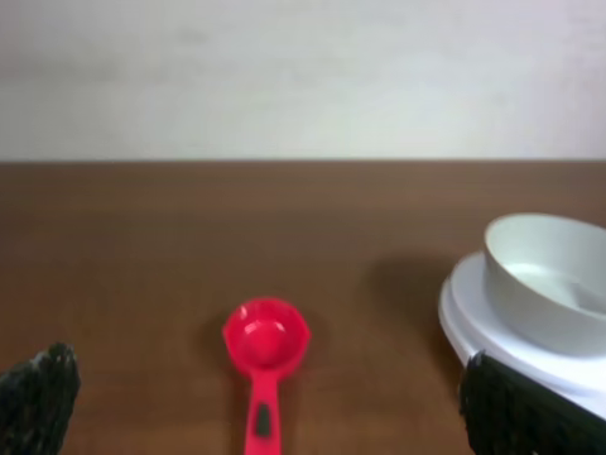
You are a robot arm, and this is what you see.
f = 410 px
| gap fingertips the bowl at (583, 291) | 0.326 m |
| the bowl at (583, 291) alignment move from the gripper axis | right 0.239 m and down 0.111 m |
